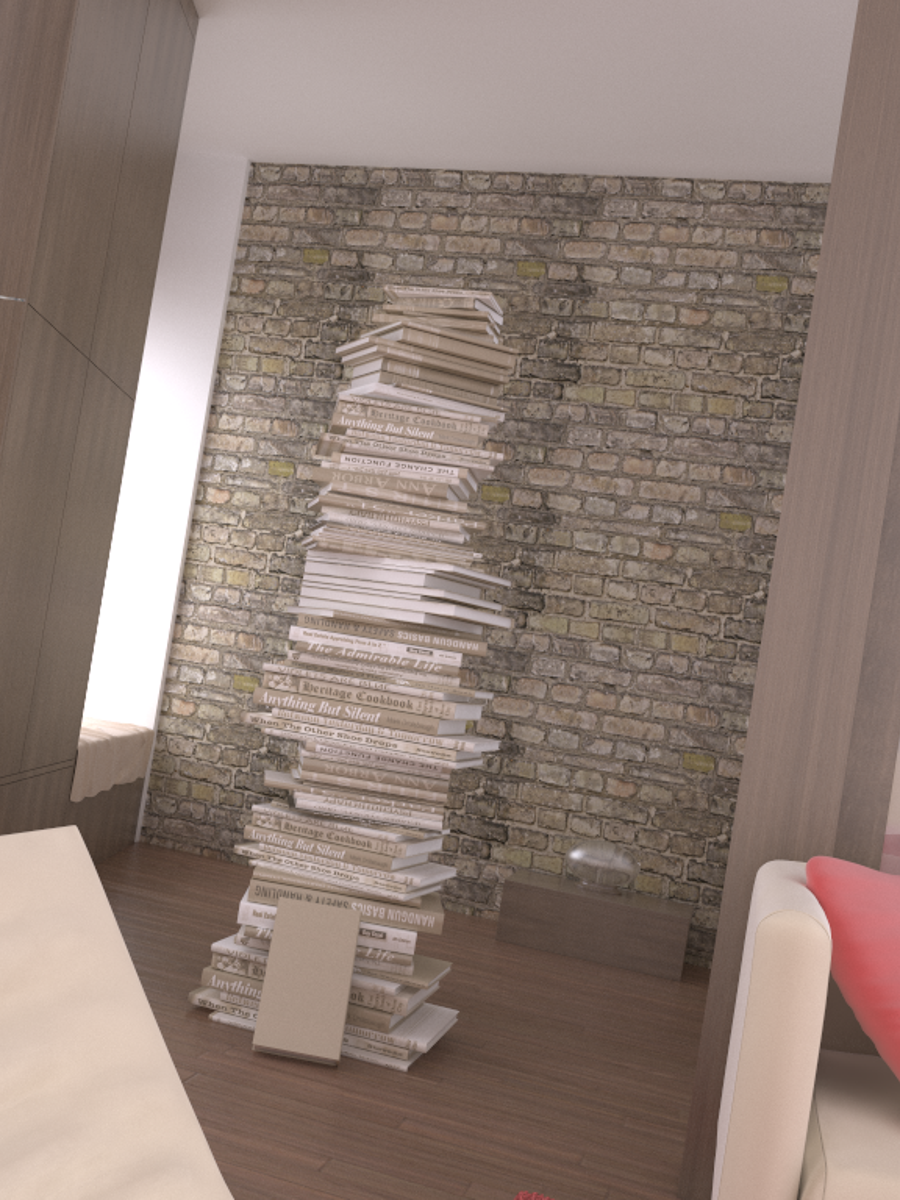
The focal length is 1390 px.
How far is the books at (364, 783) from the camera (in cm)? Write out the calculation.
Edge pixels: (299, 770), (447, 793)
True size: about 42.0 cm
Apparent size = sqrt((447 - 299)^2 + (793 - 770)^2) = 150 px
Distance from the camera = focal length * true size / apparent size = 1390 * 42.0 / 150 = 389.2 cm
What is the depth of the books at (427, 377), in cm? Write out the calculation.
Edge pixels: (351, 367), (501, 386)
True size: about 43.4 cm
Apparent size = sqrt((501 - 351)^2 + (386 - 367)^2) = 151 px
Distance from the camera = focal length * true size / apparent size = 1390 * 43.4 / 151 = 399.5 cm
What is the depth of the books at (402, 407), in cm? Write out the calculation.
Edge pixels: (337, 401), (491, 418)
True size: about 44.0 cm
Apparent size = sqrt((491 - 337)^2 + (418 - 401)^2) = 155 px
Distance from the camera = focal length * true size / apparent size = 1390 * 44.0 / 155 = 394.6 cm
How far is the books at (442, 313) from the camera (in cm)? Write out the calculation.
Edge pixels: (383, 306), (502, 320)
True size: about 34.4 cm
Apparent size = sqrt((502 - 383)^2 + (320 - 306)^2) = 120 px
Distance from the camera = focal length * true size / apparent size = 1390 * 34.4 / 120 = 398.5 cm
